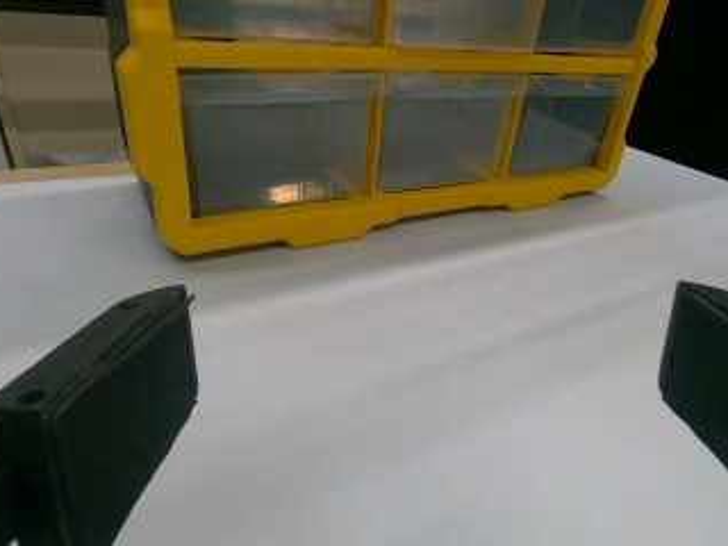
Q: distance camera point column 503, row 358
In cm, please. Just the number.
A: 23.9
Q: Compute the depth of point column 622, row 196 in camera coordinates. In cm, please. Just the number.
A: 45.8
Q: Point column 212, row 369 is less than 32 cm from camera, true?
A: yes
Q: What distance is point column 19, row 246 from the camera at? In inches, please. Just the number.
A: 11.6
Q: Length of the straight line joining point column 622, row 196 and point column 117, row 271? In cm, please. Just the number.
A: 42.7
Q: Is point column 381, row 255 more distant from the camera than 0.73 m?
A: no
